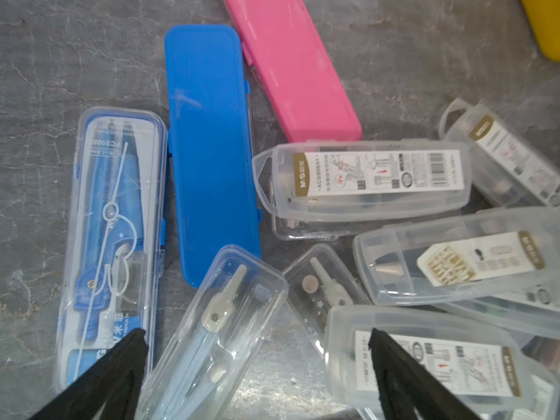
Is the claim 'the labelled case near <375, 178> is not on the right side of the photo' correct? no
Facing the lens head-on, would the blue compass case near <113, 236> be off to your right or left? right
